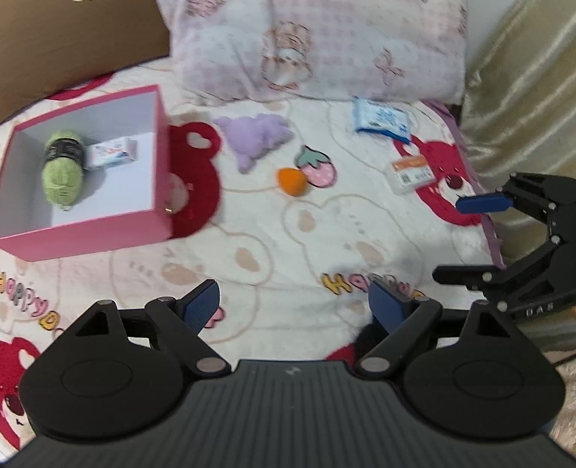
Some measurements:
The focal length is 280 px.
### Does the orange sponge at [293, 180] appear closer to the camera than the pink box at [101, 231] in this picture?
Nope

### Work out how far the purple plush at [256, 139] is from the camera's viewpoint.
Somewhere near 42.2 cm.

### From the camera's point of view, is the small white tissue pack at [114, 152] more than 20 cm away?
Yep

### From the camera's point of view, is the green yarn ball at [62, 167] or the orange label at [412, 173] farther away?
The orange label is the more distant one.

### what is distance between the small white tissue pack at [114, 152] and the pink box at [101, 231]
About 16.2 cm apart.

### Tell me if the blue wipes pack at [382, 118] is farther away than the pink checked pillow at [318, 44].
Yep

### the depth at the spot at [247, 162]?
It's roughly 42.4 cm from the lens.

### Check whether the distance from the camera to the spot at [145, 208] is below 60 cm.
Yep

